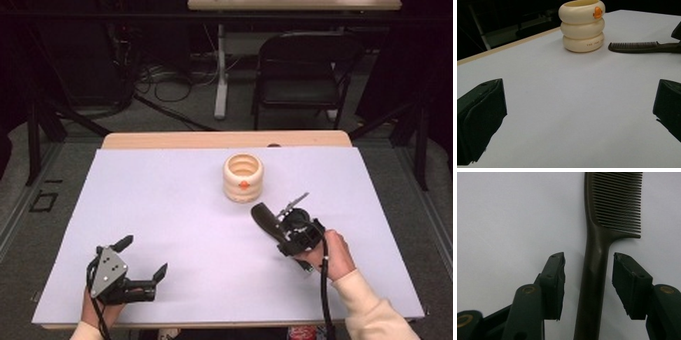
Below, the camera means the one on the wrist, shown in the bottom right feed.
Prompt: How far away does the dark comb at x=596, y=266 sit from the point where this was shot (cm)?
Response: 11.4 cm

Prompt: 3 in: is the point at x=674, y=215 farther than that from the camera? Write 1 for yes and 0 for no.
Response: 1

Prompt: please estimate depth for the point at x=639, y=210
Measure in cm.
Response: 12.7 cm

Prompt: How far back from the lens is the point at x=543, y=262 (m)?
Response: 0.129 m

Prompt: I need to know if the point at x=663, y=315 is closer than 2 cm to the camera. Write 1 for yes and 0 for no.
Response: 0

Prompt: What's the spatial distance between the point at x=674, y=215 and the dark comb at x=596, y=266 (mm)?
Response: 87 mm

